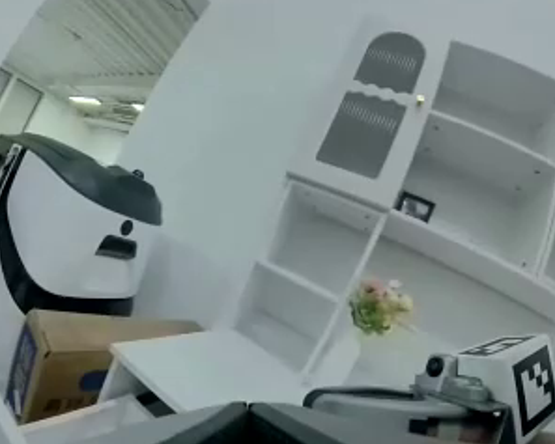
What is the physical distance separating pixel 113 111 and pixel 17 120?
2205 mm

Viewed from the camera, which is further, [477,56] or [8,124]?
[8,124]

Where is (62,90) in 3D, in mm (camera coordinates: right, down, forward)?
(-4226, -2850, 4659)

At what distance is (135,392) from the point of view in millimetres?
506

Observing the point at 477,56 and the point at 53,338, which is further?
the point at 477,56

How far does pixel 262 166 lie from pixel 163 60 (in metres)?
2.984

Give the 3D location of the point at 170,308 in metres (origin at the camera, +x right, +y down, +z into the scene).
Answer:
(-0.464, 0.373, 1.129)

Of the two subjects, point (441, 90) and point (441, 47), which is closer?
point (441, 47)

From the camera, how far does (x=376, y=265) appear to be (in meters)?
0.937

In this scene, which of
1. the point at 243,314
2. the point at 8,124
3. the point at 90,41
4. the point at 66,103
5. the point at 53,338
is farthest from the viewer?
the point at 66,103

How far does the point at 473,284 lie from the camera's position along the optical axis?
828 mm

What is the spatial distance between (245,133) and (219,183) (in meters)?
0.255

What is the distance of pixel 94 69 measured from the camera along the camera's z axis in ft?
12.841

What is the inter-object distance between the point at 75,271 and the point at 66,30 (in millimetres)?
4137

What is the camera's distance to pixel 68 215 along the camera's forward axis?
0.663m

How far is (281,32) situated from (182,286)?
1.355 m

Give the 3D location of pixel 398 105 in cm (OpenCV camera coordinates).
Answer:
(35.3, -34.6, 79.0)

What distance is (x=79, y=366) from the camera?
476 millimetres

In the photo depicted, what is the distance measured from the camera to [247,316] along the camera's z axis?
2.958ft

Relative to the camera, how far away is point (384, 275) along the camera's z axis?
923 millimetres

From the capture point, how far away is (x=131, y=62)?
3.399m

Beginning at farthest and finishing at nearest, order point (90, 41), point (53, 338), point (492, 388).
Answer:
point (90, 41) > point (53, 338) > point (492, 388)

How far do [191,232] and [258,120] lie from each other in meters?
0.580
